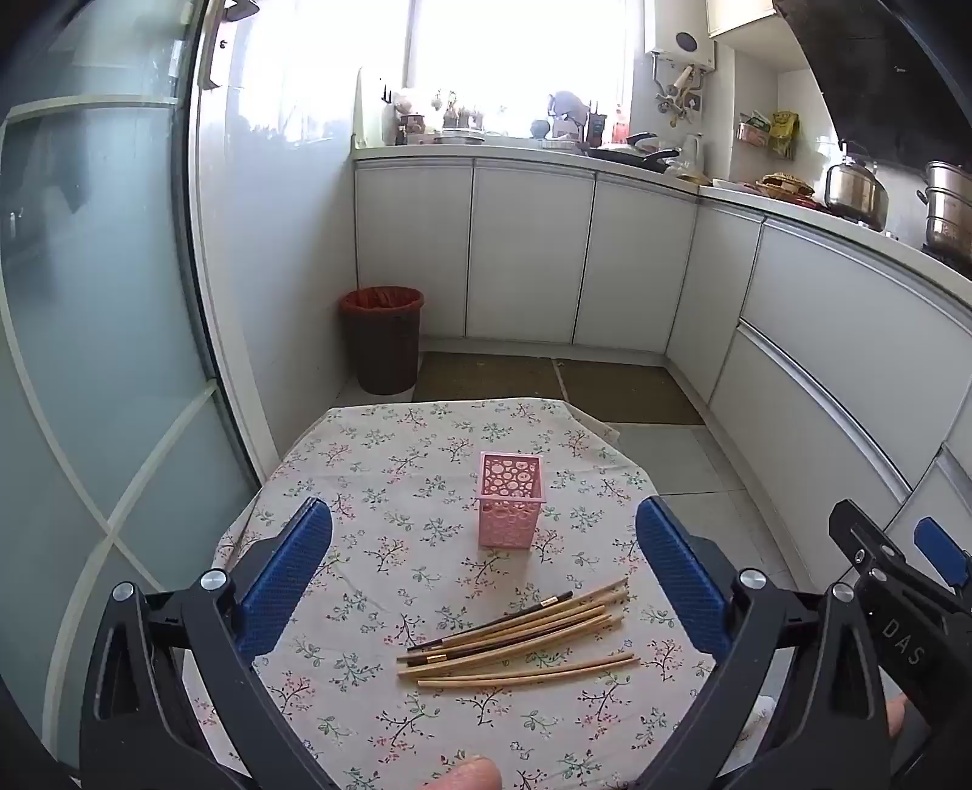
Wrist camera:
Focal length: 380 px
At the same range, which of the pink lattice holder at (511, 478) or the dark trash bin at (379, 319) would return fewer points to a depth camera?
The pink lattice holder.
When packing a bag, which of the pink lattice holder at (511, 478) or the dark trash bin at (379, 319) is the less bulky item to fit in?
The pink lattice holder.
